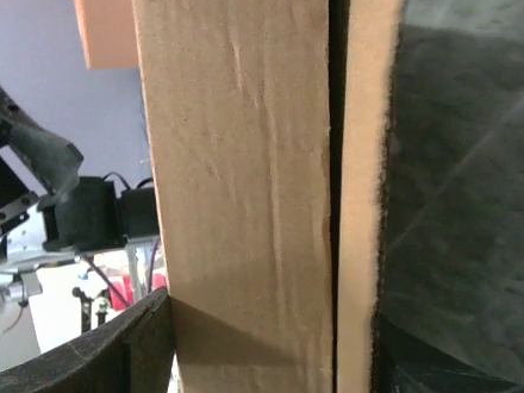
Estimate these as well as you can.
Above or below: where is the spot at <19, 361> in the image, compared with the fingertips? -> The spot at <19, 361> appears below the fingertips in the image.
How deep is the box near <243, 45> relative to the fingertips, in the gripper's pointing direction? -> Estimated 0.7in.
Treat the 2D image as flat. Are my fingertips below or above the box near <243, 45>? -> In the 2D image, the fingertips are below the box near <243, 45>.
